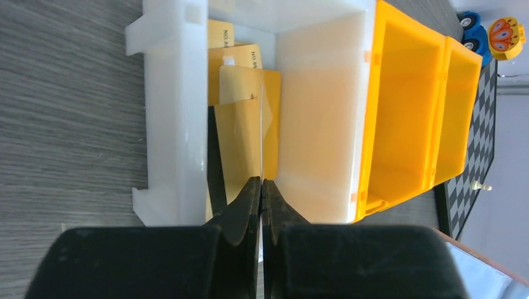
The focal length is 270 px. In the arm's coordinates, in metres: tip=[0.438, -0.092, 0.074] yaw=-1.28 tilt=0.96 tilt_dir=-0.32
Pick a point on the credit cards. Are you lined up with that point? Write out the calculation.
Credit cards: at (241, 124)
Spot straight below the gripper: (226, 172)
Error right in the picture ≈ 0.011 m
Error up in the picture ≈ 0.031 m
Picture right, in the arm's axes = (cos(yaw), sin(yaw)) = (cos(-1.28), sin(-1.28)) = (0.287, -0.958)
Picture up, in the arm's axes = (-sin(yaw), cos(yaw)) = (0.958, 0.287)
Move = error right · picture right + error up · picture up = 0.011 · (0.287, -0.958) + 0.031 · (0.958, 0.287) = (0.033, -0.002) m
New position = tip + move = (0.438, -0.092) + (0.033, -0.002) = (0.471, -0.094) m
Distance to move = √(0.033² + (-0.002)²) = 0.033 m
Lined up (within 0.02 m)? 0.033 ≥ 0.02, so no
